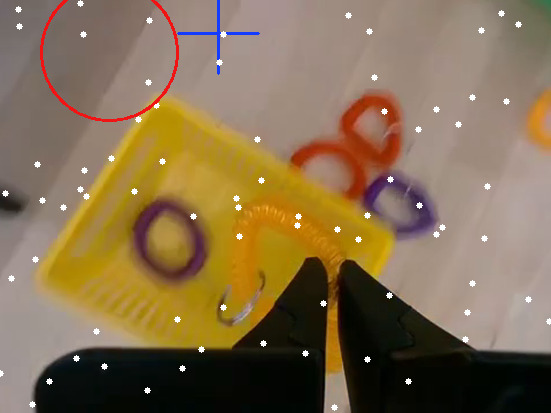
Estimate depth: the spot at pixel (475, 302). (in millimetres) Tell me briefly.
Around 295 mm.

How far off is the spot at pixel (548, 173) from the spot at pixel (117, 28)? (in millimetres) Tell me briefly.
About 378 mm apart.

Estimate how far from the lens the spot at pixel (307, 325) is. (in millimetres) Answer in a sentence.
Its depth is about 67 mm.

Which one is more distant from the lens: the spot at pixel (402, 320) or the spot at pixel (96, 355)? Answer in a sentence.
The spot at pixel (402, 320) is farther.

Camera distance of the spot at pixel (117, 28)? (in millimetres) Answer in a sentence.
It's about 277 mm away.

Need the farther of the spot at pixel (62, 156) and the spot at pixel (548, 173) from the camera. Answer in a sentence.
The spot at pixel (548, 173) is deeper.

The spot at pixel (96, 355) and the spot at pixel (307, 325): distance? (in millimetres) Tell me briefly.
Around 39 mm.

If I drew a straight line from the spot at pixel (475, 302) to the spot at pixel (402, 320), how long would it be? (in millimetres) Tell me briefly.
Best guess: 273 mm.

